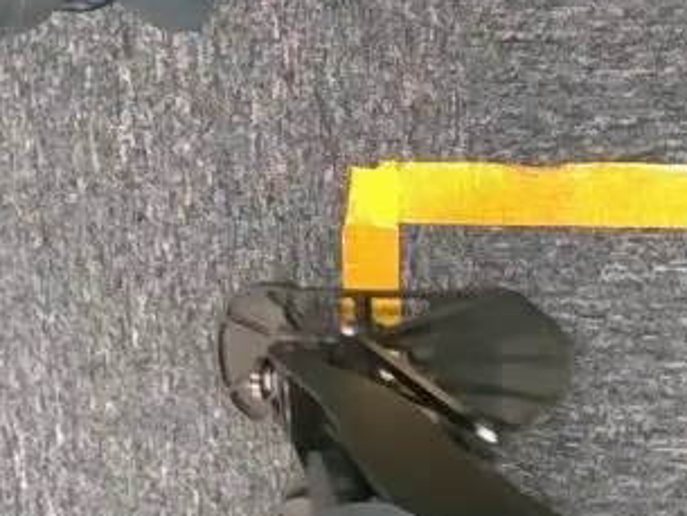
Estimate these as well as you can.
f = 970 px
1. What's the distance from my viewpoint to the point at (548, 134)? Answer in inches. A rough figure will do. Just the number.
20
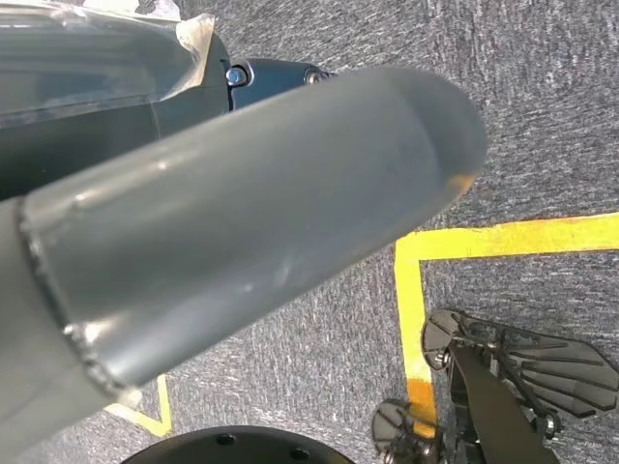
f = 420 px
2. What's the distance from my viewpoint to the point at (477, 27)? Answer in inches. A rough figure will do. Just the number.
17
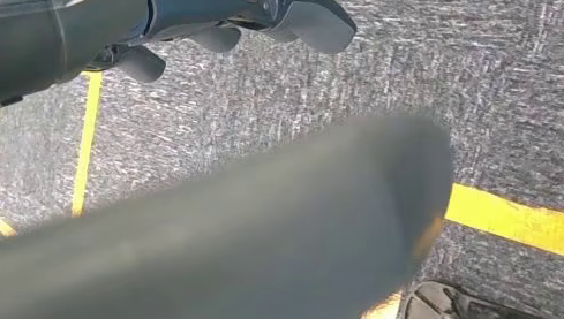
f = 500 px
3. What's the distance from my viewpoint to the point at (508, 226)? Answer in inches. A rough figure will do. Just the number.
17
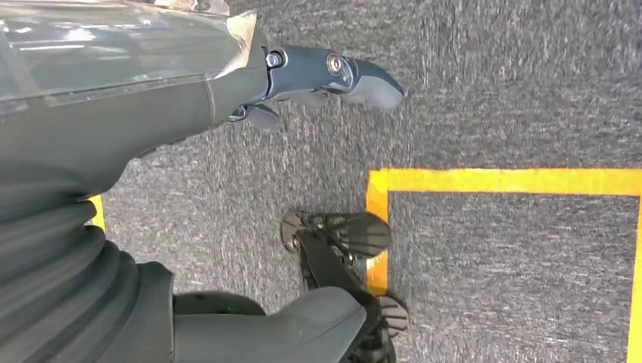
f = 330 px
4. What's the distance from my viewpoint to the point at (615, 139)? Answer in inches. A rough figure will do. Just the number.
17
